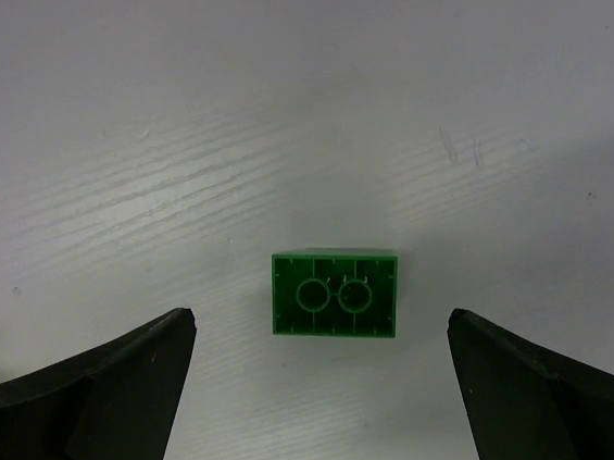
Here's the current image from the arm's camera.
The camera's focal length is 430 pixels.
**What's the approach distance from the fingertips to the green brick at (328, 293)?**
0.6 in

